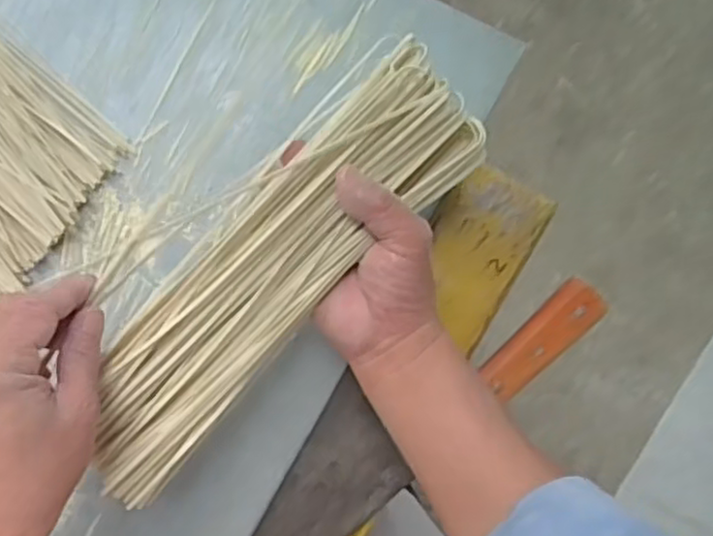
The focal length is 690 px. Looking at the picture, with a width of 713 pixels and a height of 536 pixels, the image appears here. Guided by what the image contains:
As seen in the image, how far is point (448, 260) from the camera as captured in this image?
48.4 cm

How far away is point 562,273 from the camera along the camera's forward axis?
134.8cm

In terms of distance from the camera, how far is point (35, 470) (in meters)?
0.298

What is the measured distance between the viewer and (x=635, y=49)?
133.4cm

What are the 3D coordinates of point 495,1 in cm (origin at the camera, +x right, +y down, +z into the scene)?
(23.9, -47.3, 130.9)

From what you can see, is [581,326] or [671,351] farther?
[671,351]

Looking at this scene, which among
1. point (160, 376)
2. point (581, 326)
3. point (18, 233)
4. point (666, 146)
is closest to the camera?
point (160, 376)

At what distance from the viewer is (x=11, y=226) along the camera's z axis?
0.436m

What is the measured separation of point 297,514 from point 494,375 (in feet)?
0.541

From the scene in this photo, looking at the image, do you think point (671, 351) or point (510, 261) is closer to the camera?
point (510, 261)

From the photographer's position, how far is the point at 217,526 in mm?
459

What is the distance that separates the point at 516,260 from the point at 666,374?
1026 millimetres

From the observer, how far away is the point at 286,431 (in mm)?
465

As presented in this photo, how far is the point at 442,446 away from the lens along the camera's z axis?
0.379 meters

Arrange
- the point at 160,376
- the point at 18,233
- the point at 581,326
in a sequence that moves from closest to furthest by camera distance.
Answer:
the point at 160,376
the point at 18,233
the point at 581,326

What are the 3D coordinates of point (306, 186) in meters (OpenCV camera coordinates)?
(-0.028, -0.043, 0.370)

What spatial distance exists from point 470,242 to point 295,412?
16.5 cm

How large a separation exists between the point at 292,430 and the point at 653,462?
1108mm

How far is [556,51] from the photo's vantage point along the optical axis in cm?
133.0

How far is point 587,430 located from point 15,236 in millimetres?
1194

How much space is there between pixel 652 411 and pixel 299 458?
1091 mm

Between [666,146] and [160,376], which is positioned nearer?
[160,376]

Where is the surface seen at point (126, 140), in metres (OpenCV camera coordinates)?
(-0.157, -0.087, 0.457)
